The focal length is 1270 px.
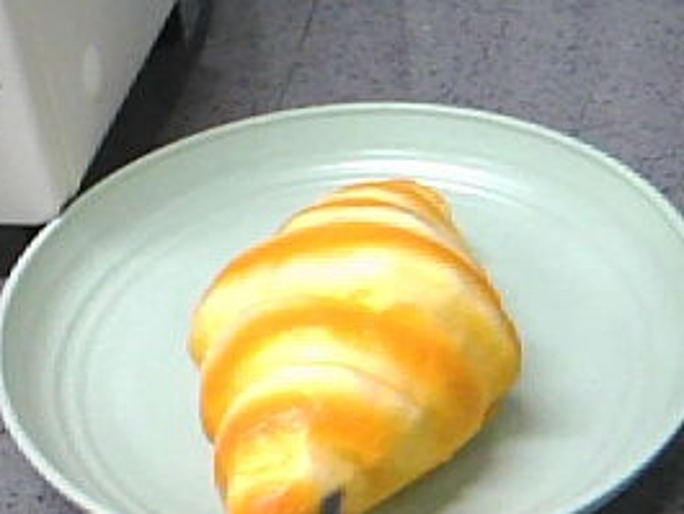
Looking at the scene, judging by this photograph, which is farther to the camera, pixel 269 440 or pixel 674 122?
pixel 674 122

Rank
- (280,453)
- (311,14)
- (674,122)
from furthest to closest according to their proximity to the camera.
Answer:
(311,14)
(674,122)
(280,453)

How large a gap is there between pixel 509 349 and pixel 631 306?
6.7 cm

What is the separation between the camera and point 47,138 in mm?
371

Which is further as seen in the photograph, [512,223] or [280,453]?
[512,223]

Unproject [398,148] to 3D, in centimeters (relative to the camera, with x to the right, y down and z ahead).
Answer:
(1.9, -3.6, 42.2)

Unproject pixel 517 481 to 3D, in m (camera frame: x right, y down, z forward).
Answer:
(0.044, 0.056, 0.317)

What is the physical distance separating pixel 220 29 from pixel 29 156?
18.7 centimetres

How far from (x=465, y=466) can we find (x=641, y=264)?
0.283 ft

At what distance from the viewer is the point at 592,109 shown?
0.47m

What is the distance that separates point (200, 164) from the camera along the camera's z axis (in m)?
0.41

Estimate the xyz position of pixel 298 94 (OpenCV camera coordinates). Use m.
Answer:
(-0.017, -0.063, 0.493)

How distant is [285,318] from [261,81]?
225 millimetres

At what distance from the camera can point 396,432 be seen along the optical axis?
0.28 m

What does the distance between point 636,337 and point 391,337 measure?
0.09m

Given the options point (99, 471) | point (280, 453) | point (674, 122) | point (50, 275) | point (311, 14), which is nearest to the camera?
point (280, 453)

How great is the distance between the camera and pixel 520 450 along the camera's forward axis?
0.33m

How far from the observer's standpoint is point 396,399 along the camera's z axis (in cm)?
28.5

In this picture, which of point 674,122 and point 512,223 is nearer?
point 512,223

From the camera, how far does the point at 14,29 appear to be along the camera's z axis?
1.137 ft

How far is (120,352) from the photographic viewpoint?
1.209 ft

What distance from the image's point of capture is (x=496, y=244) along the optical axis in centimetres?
39.5
